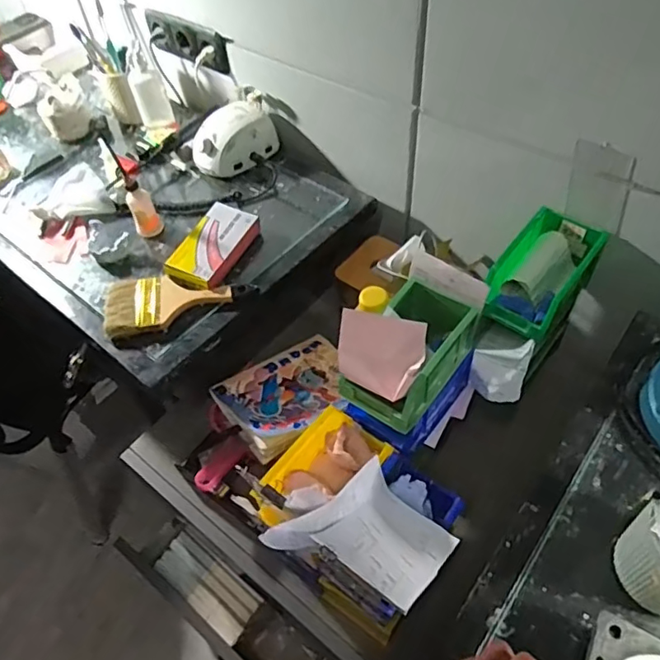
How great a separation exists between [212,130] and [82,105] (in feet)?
0.981

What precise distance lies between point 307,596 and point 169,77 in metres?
0.974

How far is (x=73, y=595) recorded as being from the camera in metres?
1.301

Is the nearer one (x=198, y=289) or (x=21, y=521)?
(x=198, y=289)

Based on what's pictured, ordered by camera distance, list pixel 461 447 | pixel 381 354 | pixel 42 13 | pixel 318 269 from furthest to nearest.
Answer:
1. pixel 42 13
2. pixel 318 269
3. pixel 461 447
4. pixel 381 354

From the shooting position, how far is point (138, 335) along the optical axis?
0.800 meters

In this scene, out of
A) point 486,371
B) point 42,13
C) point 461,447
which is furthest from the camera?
point 42,13

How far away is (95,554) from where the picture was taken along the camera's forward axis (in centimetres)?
133.6

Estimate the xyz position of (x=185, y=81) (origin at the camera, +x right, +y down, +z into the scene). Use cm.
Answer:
(-29.2, -50.2, 113.4)

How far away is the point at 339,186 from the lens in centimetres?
98.6

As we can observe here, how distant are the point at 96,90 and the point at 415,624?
46.74 inches

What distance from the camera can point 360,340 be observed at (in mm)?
667

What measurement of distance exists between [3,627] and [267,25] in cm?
149.0

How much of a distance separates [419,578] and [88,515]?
106.2 cm

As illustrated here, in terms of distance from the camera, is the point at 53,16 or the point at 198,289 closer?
the point at 198,289

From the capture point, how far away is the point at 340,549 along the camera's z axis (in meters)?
0.548

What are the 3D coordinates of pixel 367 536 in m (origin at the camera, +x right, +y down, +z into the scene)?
(0.039, 0.215, 0.581)

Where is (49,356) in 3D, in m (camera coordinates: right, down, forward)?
(-0.524, 0.049, 1.044)

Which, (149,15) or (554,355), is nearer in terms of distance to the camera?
(554,355)

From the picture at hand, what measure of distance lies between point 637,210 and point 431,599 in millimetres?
584

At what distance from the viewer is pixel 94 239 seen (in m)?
0.912

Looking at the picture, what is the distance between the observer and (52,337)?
1040mm

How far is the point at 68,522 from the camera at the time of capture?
4.431 feet
